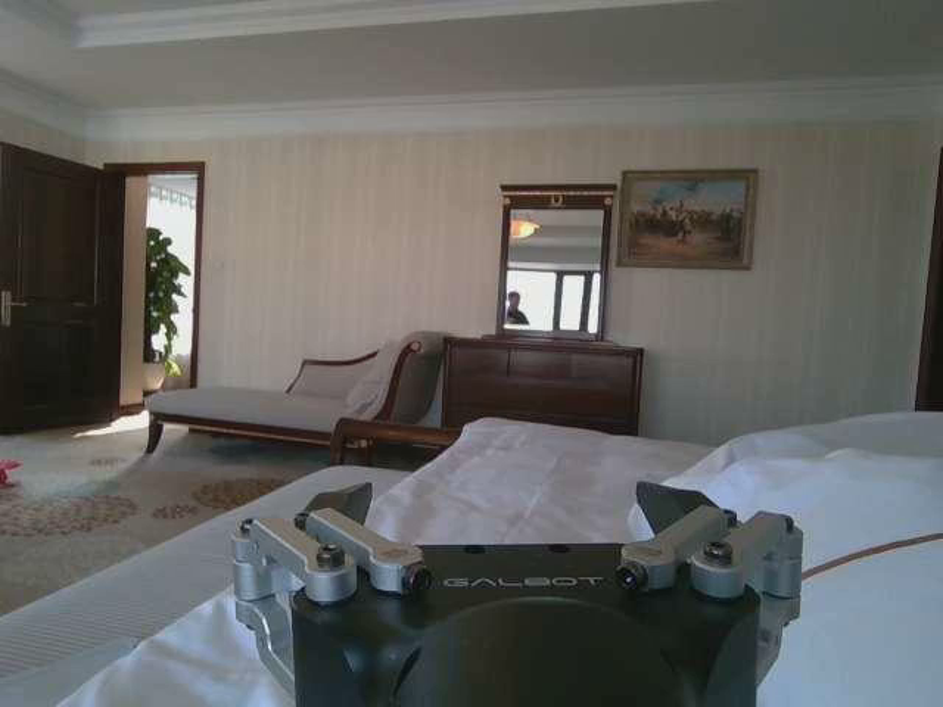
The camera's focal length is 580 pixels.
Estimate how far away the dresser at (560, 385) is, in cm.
332.9
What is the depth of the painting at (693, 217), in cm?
340.2
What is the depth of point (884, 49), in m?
2.971
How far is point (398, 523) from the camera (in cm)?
89.4
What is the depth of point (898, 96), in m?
3.274
